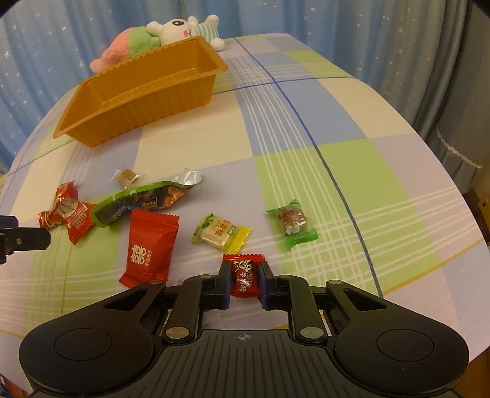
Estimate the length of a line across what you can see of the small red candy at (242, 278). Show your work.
Physical size ≈ 2.8 cm
Edge pixels: (241, 297), (244, 253)
Apparent size = √((244 - 241)² + (297 - 253)²) = 44 px
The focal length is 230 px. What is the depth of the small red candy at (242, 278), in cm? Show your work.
Distance = focal length · physical size / apparent size = 230 · 2.8 / 44 = 14.6 cm
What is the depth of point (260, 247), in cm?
18.6
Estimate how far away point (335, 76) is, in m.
0.350
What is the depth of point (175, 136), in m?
0.283
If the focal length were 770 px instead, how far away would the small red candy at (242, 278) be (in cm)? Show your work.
Distance = focal length · physical size / apparent size = 770 · 2.8 / 44 = 49.0 cm
